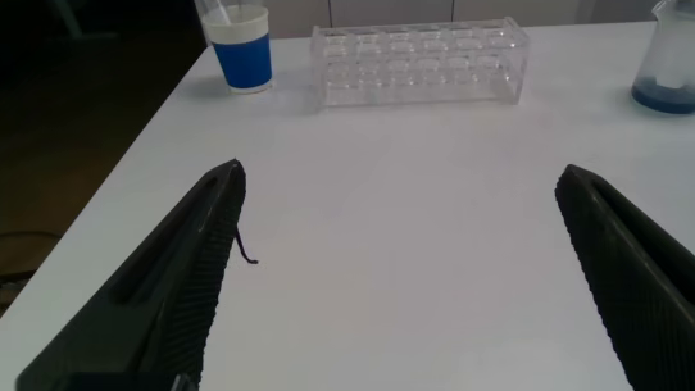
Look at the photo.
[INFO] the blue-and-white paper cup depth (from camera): 48 cm
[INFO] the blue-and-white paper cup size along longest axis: 10 cm
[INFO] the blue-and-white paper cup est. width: 6 cm
